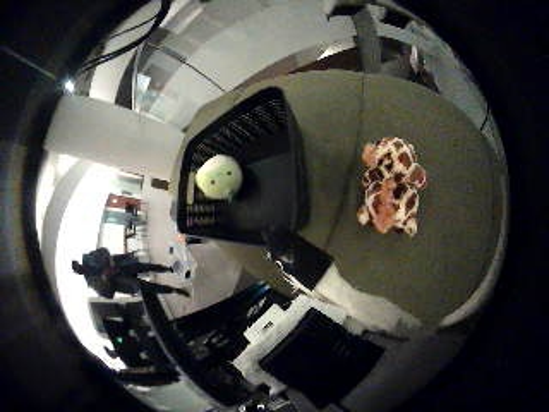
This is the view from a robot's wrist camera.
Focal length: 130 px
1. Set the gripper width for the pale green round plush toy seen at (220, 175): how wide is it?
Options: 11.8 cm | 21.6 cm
11.8 cm
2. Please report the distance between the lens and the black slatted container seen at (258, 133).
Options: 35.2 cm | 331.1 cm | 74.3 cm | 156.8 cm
35.2 cm
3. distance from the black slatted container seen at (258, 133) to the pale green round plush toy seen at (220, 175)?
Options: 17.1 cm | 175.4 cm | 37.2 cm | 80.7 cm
17.1 cm
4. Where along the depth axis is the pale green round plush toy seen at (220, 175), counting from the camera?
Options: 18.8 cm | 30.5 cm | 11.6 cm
30.5 cm
